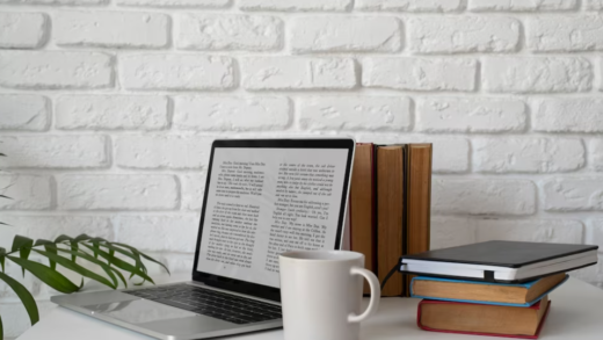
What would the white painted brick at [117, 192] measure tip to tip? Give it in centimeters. ~19.2 cm
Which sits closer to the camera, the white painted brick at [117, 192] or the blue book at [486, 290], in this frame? the blue book
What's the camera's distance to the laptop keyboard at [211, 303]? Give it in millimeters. ~1217 mm
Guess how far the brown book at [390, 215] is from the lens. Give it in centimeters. ~134.2 cm
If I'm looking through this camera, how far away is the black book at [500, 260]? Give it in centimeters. ~107.9 cm
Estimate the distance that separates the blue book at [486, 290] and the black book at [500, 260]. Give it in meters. ~0.037 m
